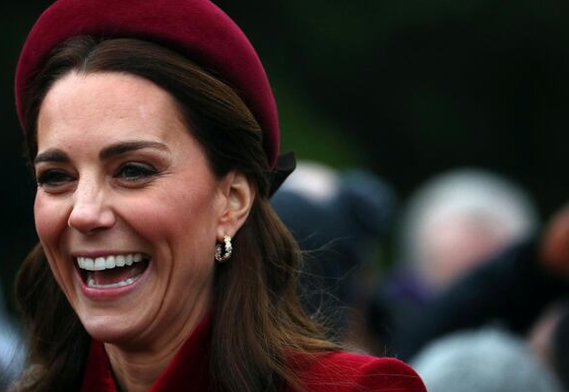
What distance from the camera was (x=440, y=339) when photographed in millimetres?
12113

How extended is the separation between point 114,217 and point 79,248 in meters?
0.12

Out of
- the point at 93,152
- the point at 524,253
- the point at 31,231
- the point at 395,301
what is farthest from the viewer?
the point at 31,231

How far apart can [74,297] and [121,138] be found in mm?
439

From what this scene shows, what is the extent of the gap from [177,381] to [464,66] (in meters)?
17.1

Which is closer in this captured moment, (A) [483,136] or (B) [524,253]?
(B) [524,253]

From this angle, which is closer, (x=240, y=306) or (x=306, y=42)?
(x=240, y=306)

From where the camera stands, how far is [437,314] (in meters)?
12.3

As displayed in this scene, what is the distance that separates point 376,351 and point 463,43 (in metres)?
11.7

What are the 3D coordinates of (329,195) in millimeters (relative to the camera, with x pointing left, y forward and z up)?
(-145, 10597, 2)

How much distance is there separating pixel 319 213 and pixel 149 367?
11.3ft

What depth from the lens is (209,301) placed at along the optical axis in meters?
6.84

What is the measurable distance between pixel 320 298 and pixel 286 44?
1462cm

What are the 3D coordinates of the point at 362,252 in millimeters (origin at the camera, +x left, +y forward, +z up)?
(-257, 10776, -186)

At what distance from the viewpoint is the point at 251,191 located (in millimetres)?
6820

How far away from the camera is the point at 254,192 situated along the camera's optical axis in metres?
6.83

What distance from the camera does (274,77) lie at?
71.3 feet

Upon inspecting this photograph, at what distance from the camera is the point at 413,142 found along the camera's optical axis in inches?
934

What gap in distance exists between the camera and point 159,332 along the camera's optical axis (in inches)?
262

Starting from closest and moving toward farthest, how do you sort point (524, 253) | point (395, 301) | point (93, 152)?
point (93, 152)
point (524, 253)
point (395, 301)

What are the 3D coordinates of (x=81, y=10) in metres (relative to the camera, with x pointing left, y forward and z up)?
(0.41, 6.67, 0.38)

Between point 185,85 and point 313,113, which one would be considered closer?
point 185,85

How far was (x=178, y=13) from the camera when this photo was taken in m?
6.57
